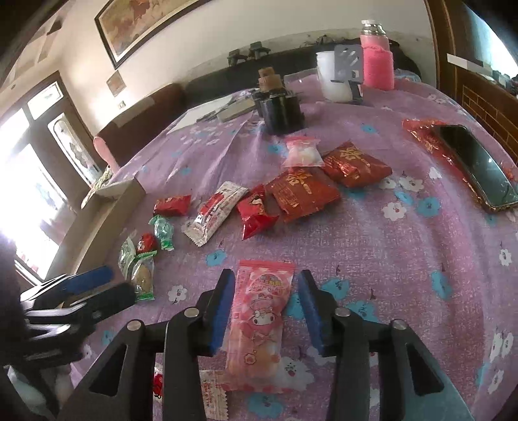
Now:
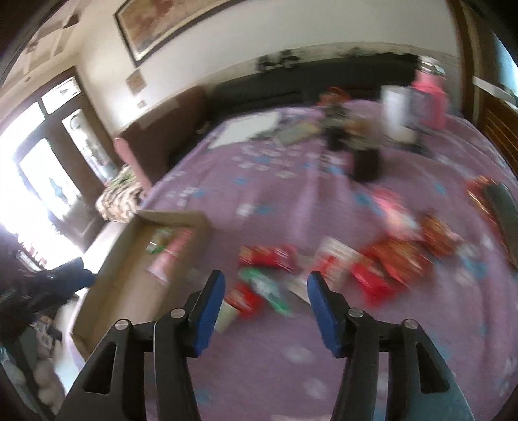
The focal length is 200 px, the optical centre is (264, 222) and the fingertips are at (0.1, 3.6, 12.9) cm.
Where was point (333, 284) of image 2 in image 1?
[211, 218]
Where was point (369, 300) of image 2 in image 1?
[246, 231]
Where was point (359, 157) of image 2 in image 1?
[270, 110]
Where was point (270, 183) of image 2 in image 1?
[197, 150]
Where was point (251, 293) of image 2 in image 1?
[152, 238]
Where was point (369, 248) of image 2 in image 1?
[263, 185]
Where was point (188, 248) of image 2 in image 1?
[115, 208]
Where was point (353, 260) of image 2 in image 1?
[238, 195]
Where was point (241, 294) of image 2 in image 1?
[145, 240]
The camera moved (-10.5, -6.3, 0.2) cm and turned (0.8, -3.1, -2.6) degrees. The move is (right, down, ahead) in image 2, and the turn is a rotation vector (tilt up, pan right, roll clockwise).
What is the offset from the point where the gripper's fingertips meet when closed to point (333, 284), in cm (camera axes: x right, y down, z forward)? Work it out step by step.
In image 1: (211, 218)
Lens distortion: small
Without the rotation = (211, 218) rotated by (-0.8, 3.1, 2.6) degrees = (223, 219)
Shift in x = 223 - 333 = -110 px
Pixels from centre = 223 - 264 = -41 px
Depth = (focal length × move right - pixels from centre × move ahead) / shift = (200 × (-10.5) - (-41) × 0.2) / (-110) = (-2100 - (-8.2)) / (-110) = -2091.8 / (-110) = 19.0 cm
Right of the camera ≈ 7.1 cm
Down from the camera ≈ 6.4 cm
Offset = (right, down, depth) - fingertips = (7.1, 6.4, 19.0) - (0.1, 3.6, 12.9) = (7.0, 2.8, 6.1) cm
Between the fingers? no
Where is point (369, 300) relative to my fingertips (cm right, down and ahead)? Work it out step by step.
In image 1: (246, 231)
Lens distortion: too large to triangulate
Depth ≈ 15.9 cm
Right of the camera ≈ 9.9 cm
Down from the camera ≈ 7.3 cm
Offset = (right, down, depth) - fingertips = (9.9, 7.3, 15.9) - (0.1, 3.6, 12.9) = (9.8, 3.7, 3.0) cm
Between the fingers? no
